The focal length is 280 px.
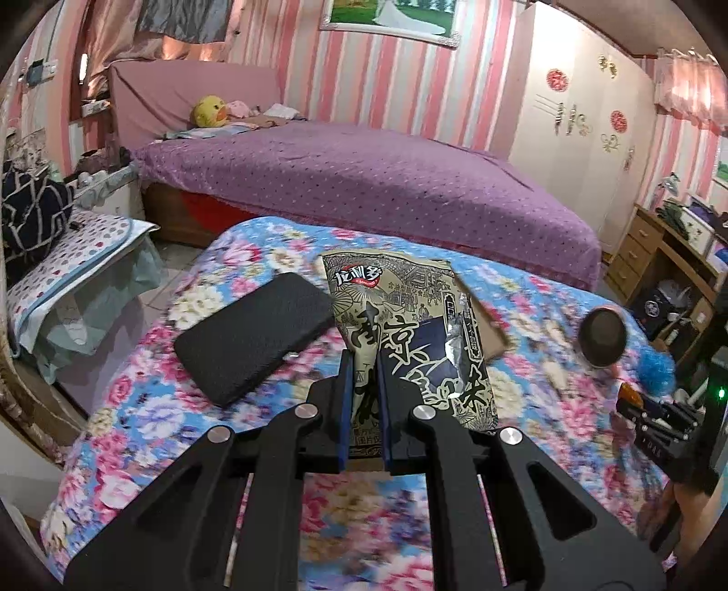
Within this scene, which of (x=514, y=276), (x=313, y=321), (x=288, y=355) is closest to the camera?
(x=288, y=355)

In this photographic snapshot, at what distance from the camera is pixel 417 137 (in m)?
2.02

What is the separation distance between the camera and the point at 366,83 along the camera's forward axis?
2169 mm

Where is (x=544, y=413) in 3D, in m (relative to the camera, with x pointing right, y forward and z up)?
(0.171, 0.207, -0.118)

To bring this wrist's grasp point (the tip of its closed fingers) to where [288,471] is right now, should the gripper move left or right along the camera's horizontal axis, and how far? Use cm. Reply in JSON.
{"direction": "left", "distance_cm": 1.7}

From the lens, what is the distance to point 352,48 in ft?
6.38

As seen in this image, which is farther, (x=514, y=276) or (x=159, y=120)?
(x=159, y=120)

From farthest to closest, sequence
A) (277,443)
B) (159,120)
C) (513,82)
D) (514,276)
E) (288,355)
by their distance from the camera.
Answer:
(513,82) > (159,120) > (514,276) > (288,355) > (277,443)

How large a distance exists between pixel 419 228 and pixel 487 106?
222.6 cm

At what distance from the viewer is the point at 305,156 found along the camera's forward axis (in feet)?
2.99

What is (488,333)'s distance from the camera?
28.0cm

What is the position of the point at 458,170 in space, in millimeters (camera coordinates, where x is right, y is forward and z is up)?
(401, 1068, 504)

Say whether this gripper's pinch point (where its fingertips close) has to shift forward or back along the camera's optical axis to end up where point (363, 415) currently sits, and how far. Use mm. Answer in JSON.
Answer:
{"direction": "back", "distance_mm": 25}

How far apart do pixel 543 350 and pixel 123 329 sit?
774mm

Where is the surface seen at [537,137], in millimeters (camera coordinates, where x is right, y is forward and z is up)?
(1384, 1692, 1220)

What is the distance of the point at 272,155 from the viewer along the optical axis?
2.904 feet

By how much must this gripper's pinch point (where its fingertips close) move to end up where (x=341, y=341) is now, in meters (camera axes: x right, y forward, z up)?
(-0.020, 0.118, -0.011)

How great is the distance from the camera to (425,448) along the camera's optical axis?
0.07m

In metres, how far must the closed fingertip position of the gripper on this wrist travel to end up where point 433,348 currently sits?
0.03

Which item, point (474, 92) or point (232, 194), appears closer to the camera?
point (232, 194)

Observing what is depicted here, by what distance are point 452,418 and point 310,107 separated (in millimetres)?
2997

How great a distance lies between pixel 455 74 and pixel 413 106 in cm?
54.5

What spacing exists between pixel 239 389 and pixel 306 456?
145 millimetres

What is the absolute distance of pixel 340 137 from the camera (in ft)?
4.55

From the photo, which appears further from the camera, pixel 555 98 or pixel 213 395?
pixel 555 98

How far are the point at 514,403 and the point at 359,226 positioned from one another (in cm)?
78.4

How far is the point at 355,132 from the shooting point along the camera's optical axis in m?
1.65
